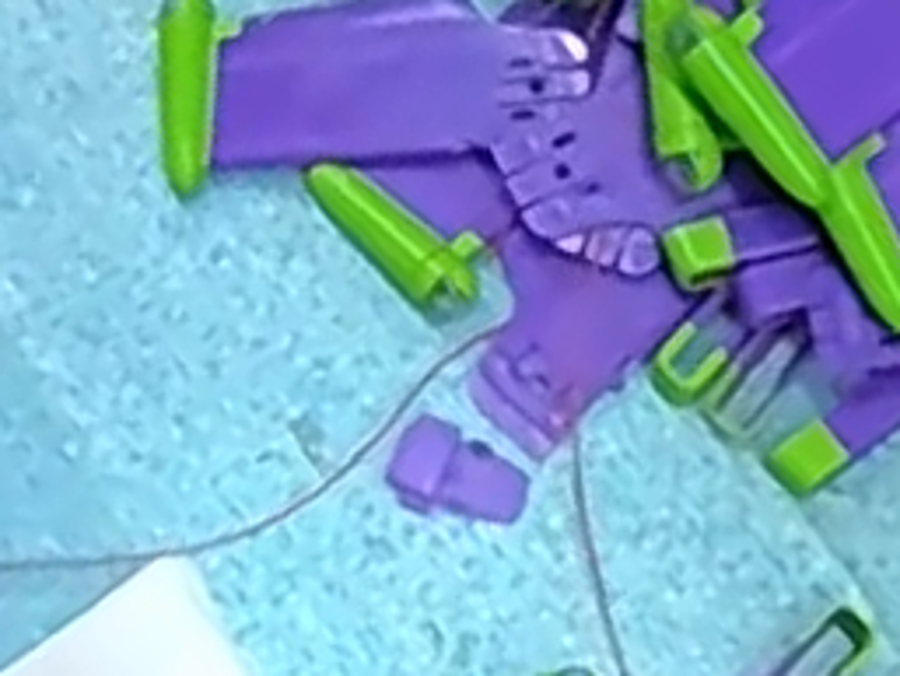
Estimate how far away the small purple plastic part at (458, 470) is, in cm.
40.1
